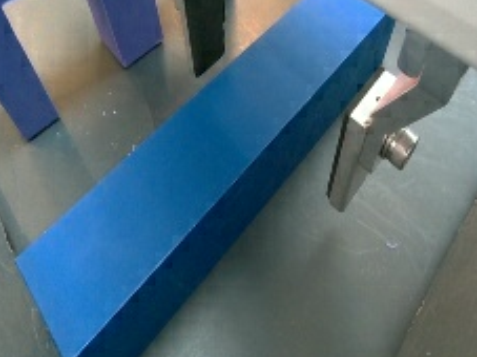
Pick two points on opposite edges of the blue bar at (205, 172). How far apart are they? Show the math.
Actual size ≈ 5.1 cm
Edges: (159, 133), (255, 214)
Apparent size = √((255 − 159)² + (214 − 133)²) = 126 px
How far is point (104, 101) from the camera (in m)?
0.190
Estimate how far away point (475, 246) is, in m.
0.136
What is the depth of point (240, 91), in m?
0.143
